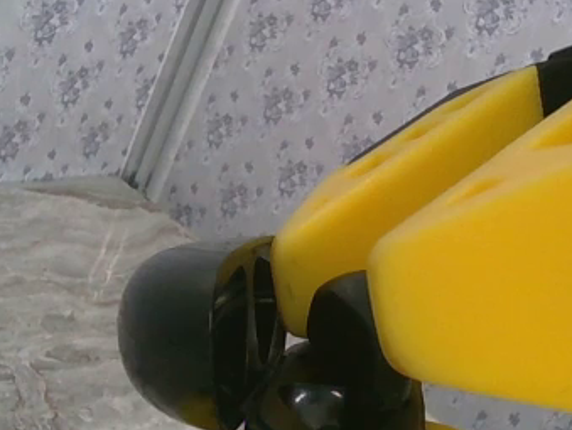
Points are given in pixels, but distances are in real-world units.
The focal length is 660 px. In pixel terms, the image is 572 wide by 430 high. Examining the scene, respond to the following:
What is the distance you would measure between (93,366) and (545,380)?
46.6cm

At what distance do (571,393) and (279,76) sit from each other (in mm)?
726

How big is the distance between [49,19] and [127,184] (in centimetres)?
22.7

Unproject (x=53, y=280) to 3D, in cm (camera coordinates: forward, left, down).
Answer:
(55.7, 19.6, 5.5)

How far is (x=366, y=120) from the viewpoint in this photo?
71.6cm

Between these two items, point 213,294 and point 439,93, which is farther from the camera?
point 439,93

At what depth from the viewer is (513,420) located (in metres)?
0.669

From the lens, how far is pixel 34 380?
44.8cm

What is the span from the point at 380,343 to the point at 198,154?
781mm

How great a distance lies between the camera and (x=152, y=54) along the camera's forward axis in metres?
0.787

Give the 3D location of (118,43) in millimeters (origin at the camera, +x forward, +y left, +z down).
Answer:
(728, 182, -188)

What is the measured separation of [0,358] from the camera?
452mm

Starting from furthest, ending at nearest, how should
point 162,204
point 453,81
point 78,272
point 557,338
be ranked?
point 162,204 → point 453,81 → point 78,272 → point 557,338

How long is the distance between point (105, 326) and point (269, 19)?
0.409m

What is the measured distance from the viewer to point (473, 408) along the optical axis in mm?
689

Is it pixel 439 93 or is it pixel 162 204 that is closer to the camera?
pixel 439 93

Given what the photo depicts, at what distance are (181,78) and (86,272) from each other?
0.317 m

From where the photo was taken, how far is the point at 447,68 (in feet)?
2.184

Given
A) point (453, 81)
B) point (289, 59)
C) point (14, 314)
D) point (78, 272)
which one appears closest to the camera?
point (14, 314)

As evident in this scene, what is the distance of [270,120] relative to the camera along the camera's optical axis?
0.778 metres

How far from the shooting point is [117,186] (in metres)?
0.790

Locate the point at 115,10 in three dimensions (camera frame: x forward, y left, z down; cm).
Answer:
(70.3, 17.9, -21.5)

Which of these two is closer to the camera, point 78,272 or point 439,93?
point 78,272
